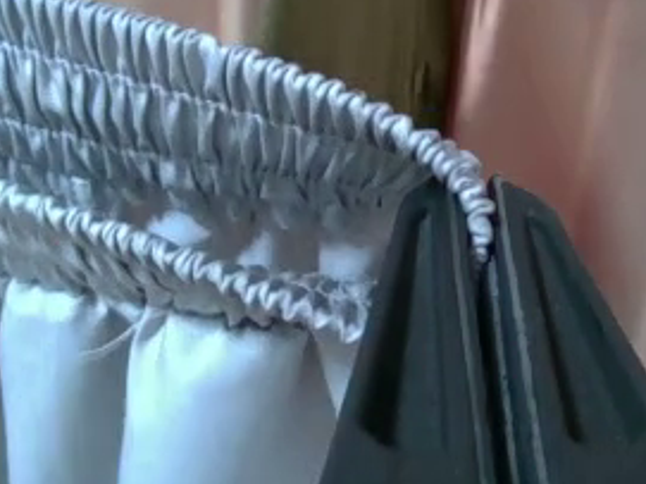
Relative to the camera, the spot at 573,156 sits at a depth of 55.4 centimeters.
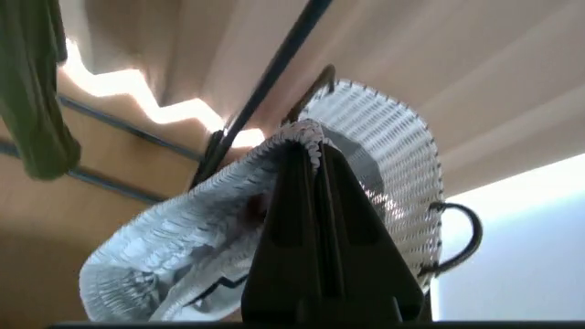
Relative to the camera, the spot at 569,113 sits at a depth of 62.0 centimeters.
